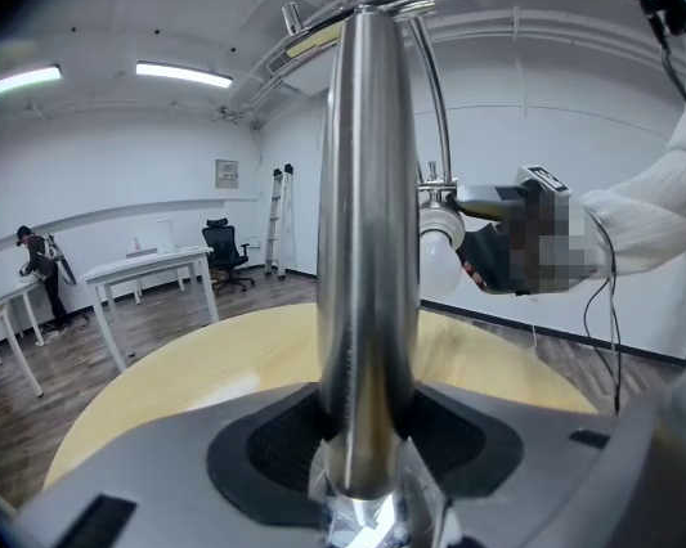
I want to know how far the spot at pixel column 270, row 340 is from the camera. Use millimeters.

283 millimeters

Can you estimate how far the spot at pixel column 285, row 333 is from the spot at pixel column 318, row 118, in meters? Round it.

3.49 meters

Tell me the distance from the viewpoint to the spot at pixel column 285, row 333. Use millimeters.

299 millimeters

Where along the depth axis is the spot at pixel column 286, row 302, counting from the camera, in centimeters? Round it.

235 centimeters

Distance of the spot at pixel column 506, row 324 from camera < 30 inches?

no

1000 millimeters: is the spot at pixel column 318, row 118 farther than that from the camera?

yes

